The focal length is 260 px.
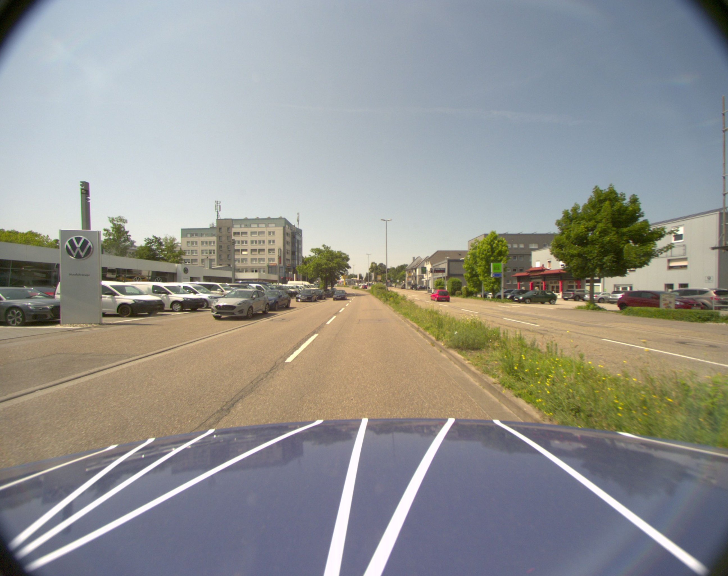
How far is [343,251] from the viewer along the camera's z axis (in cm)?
5202

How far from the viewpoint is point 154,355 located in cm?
675

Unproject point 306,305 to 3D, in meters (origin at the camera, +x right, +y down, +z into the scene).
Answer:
(-5.73, 1.42, 25.03)

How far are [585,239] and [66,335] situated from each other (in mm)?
24671

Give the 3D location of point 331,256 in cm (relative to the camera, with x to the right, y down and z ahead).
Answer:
(-650, -661, 4904)

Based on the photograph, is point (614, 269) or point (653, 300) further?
point (653, 300)

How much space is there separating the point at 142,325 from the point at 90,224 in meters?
9.06

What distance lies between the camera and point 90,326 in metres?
10.1

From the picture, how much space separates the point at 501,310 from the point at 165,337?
20556 millimetres

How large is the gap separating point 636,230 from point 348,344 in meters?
17.0

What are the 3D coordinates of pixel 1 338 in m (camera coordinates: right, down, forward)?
(-11.73, 1.52, 8.24)

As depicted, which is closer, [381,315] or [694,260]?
[381,315]

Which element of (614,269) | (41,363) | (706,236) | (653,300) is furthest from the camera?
(706,236)

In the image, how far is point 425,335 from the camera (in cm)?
793

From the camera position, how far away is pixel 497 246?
27.8 m

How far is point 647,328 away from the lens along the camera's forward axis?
35.6 feet

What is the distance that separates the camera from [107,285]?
12.9 meters

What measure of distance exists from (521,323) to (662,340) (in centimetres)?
453

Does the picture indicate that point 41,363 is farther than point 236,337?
No

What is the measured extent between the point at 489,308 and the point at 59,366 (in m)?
24.2

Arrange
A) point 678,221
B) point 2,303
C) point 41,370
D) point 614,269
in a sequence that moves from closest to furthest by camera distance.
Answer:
1. point 41,370
2. point 2,303
3. point 614,269
4. point 678,221

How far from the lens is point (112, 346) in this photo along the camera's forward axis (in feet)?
24.6

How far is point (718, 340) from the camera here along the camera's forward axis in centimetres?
845
